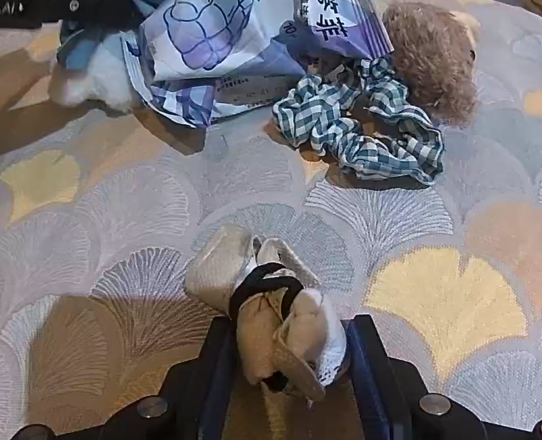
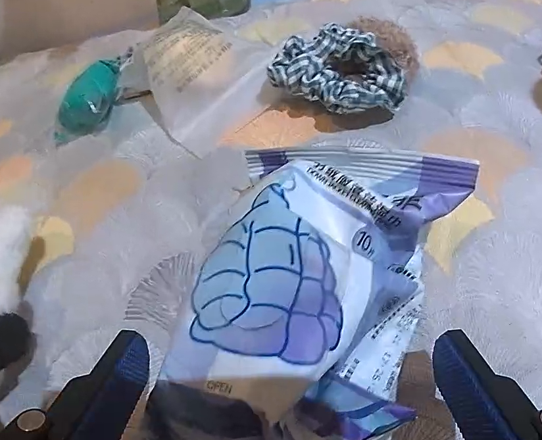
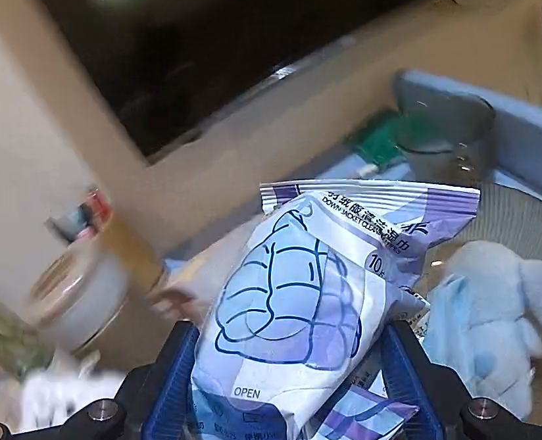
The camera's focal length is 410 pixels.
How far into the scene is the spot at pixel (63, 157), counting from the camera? 48.4 cm
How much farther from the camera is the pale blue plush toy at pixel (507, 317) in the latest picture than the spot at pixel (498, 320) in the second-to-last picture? 10.4 cm
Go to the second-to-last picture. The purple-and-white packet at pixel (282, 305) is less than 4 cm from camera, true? No
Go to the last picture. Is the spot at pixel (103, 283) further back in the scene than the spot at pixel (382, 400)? Yes
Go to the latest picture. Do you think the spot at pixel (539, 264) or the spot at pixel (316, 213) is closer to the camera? The spot at pixel (316, 213)
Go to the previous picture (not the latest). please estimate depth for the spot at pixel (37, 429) 6.4 cm
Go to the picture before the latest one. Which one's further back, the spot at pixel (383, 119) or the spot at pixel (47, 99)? The spot at pixel (47, 99)
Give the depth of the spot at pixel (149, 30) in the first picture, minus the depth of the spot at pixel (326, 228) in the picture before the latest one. 5.6 cm
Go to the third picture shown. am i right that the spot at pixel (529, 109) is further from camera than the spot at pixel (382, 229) Yes
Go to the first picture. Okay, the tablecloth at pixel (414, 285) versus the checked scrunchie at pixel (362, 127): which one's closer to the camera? The tablecloth
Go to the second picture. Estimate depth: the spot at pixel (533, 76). 21.8 cm
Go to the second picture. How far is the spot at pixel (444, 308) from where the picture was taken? 13.6 cm
